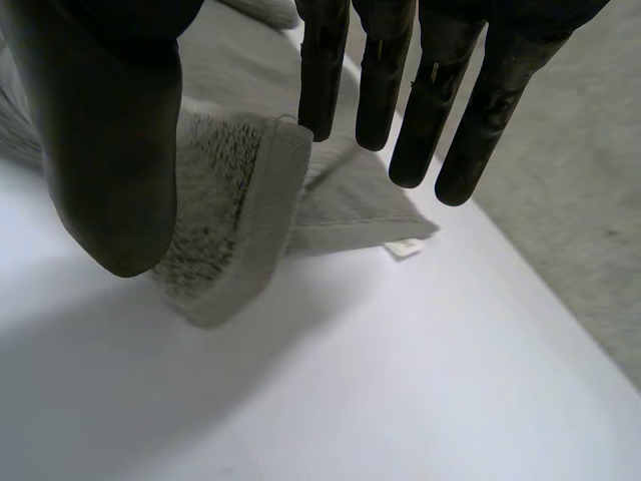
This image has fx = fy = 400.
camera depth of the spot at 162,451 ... 12.7 centimetres
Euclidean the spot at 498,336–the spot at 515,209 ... 29.8 centimetres
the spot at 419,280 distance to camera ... 31.8 centimetres
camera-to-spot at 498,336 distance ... 33.9 centimetres
